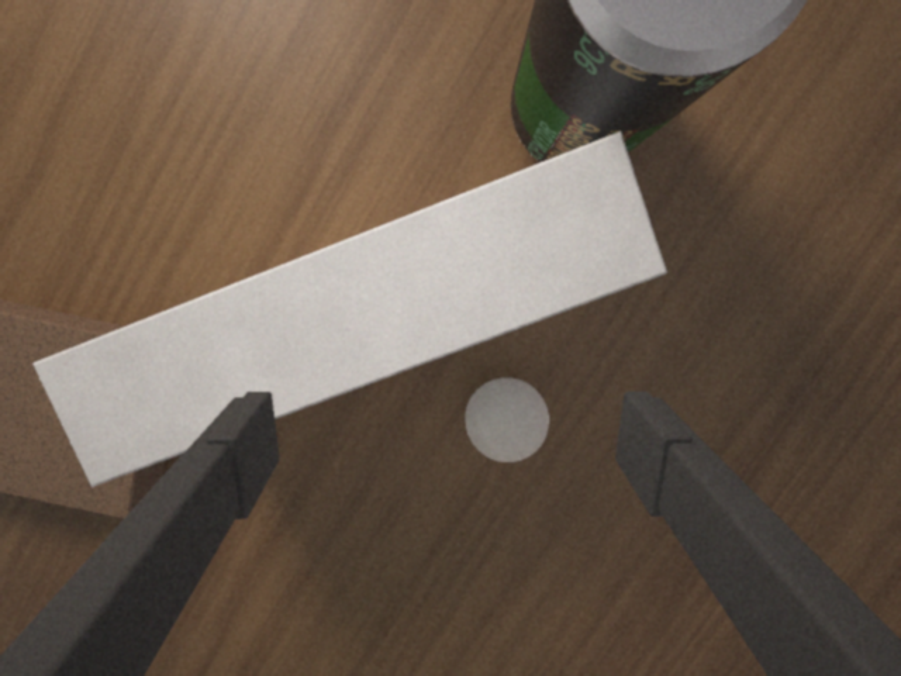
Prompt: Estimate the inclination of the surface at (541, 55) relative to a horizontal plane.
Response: 90°

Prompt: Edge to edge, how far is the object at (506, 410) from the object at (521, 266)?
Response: 3.0 cm

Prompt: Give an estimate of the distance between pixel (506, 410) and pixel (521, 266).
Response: 8.7 cm

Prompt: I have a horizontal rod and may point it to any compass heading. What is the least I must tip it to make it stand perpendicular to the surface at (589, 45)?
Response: 1°

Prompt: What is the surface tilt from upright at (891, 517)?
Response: 90°

